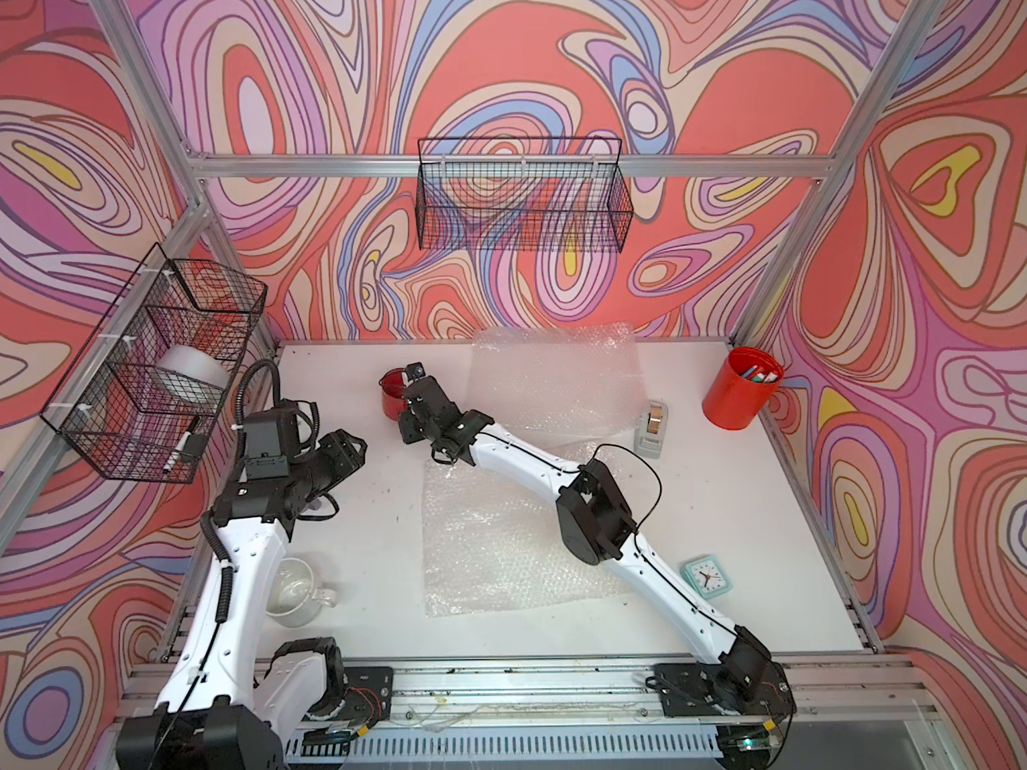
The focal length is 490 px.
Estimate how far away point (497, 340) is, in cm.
120.7
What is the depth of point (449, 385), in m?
1.164
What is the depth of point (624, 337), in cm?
119.7
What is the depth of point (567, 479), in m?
0.677
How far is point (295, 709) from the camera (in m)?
0.551
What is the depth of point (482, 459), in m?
0.771
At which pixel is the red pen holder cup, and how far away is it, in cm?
(738, 396), 98.8 cm
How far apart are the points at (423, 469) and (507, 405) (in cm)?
24.5
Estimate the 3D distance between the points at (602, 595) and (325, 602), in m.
0.458
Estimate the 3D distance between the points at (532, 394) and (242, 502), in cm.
70.1
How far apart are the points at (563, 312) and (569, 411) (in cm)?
27.5
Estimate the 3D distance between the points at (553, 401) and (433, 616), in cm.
50.9
